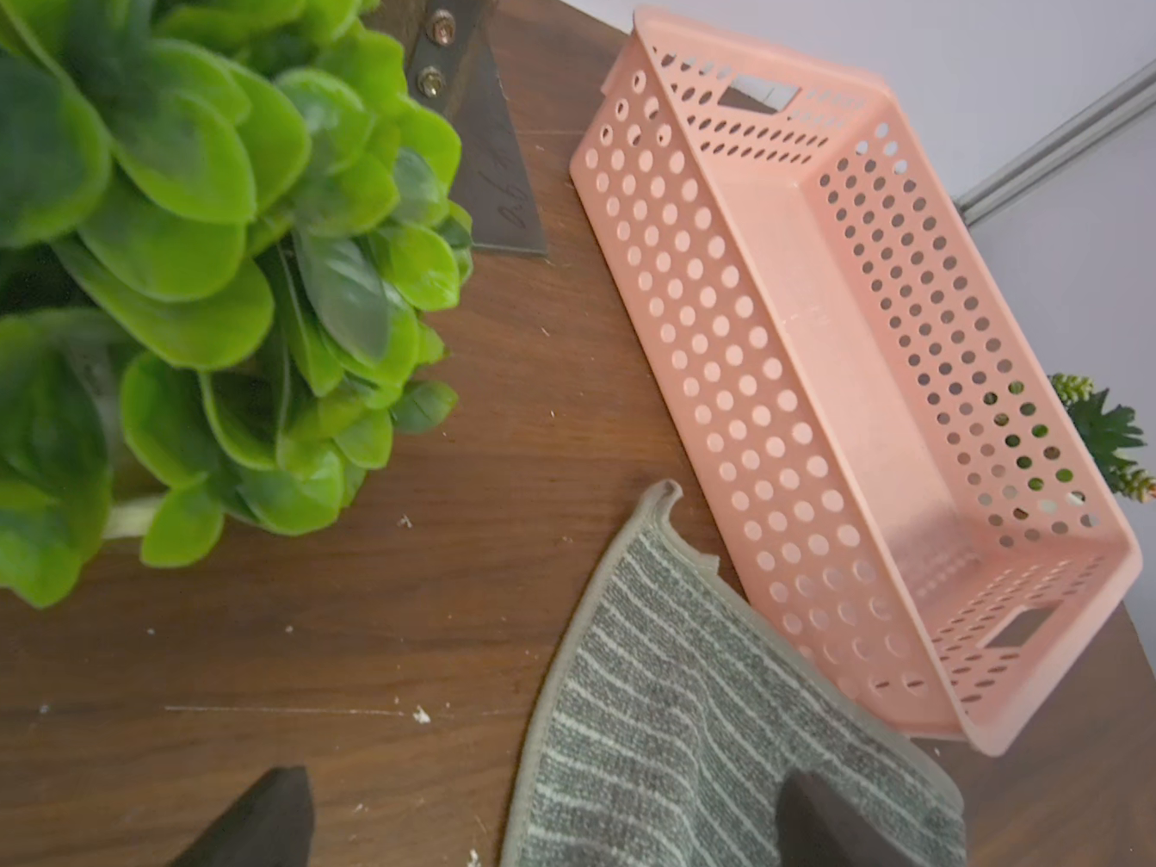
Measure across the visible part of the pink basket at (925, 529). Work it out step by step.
Real size ~ 34.1 cm
Edge pixels: (638, 11), (1025, 721)
Size in the image = sqrt((1025 - 638)**2 + (721 - 11)**2) = 809 px
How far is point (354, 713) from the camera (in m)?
0.20
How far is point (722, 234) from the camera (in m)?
0.26
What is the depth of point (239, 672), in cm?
19.3
